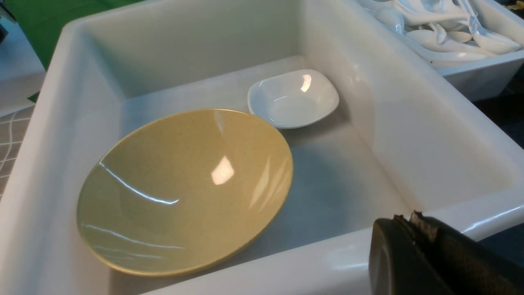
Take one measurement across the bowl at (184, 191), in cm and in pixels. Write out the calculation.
Physical size ≈ 22.4 cm
Opposite edges: (81, 237), (289, 147)
Apparent size = √((289 − 81)² + (237 − 147)²) = 227 px
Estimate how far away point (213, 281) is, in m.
0.24
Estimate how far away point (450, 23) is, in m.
0.52
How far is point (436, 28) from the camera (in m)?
0.52
